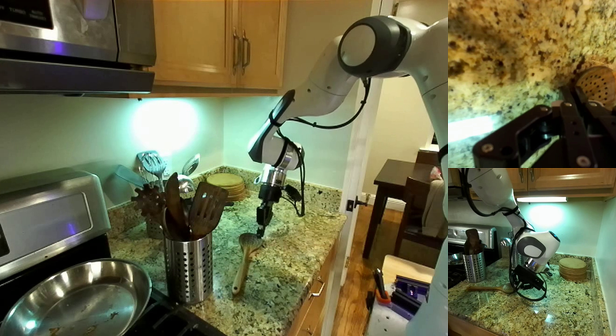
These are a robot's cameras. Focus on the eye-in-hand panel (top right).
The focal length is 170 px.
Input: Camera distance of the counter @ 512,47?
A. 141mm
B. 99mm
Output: A
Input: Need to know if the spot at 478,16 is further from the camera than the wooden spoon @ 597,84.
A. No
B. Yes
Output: A
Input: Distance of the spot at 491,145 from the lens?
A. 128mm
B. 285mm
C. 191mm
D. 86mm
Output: D
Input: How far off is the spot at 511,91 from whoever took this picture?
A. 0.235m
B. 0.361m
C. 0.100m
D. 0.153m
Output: D
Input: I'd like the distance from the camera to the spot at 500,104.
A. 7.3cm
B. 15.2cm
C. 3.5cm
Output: B
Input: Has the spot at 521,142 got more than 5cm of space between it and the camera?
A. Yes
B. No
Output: A
